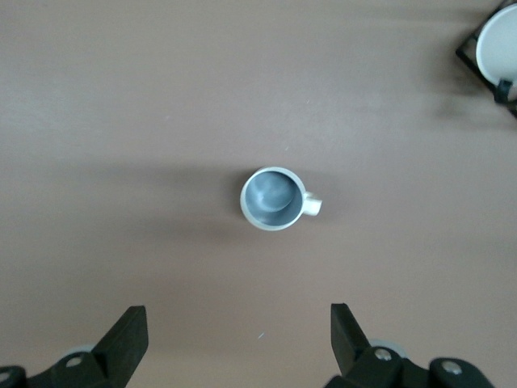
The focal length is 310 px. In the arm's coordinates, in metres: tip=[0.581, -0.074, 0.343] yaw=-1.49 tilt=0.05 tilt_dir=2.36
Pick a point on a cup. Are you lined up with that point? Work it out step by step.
Cup: pixel (275, 198)
Going straight down, the gripper lands at: (259, 201)
Gap right in the image ≈ 0.026 m
Gap up in the image ≈ 0.005 m
Image right, in the arm's axes = (cos(yaw), sin(yaw)) = (cos(-1.49), sin(-1.49)) = (0.081, -0.997)
Image up, in the arm's axes = (-sin(yaw), cos(yaw)) = (0.997, 0.081)
Move = gap right * image right + gap up * image up = 0.026 * (0.081, -0.997) + 0.005 * (0.997, 0.081) = (0.007, -0.026) m
Target = tip + move = (0.581, -0.074) + (0.007, -0.026) = (0.588, -0.100) m
Distance to move = sqrt(0.007^2 + (-0.026)^2) = 0.027 m
Lined up (within 0.02 m)? 0.027 >= 0.02, so no
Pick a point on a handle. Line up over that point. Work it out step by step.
Handle: pixel (502, 93)
Going straight down, the gripper lands at: (259, 201)
Gap right in the image ≈ 0.309 m
Gap up in the image ≈ 0.149 m
Image right, in the arm's axes = (cos(yaw), sin(yaw)) = (cos(-1.49), sin(-1.49)) = (0.081, -0.997)
Image up, in the arm's axes = (-sin(yaw), cos(yaw)) = (0.997, 0.081)
Move = gap right * image right + gap up * image up = 0.309 * (0.081, -0.997) + 0.149 * (0.997, 0.081) = (0.174, -0.296) m
Target = tip + move = (0.581, -0.074) + (0.174, -0.296) = (0.755, -0.370) m
Distance to move = sqrt(0.174^2 + (-0.296)^2) = 0.343 m
Lined up before moving (within 0.02 m)? 0.343 >= 0.02, so no
